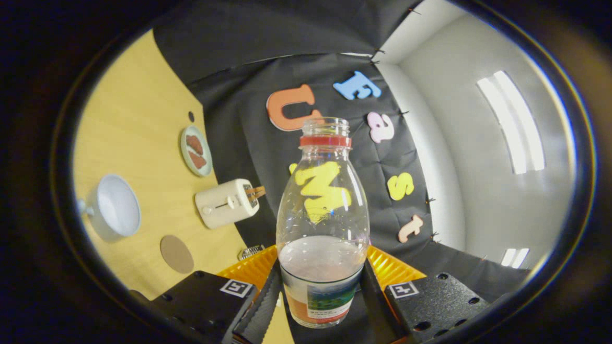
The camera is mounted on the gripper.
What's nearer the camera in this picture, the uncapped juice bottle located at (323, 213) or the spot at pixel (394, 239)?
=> the uncapped juice bottle located at (323, 213)
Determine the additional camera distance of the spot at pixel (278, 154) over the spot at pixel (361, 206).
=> 75.3 centimeters
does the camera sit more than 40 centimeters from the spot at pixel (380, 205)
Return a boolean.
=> true
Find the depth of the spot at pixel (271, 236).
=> 77.2 centimeters
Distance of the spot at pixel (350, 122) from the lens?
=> 101.7 centimeters
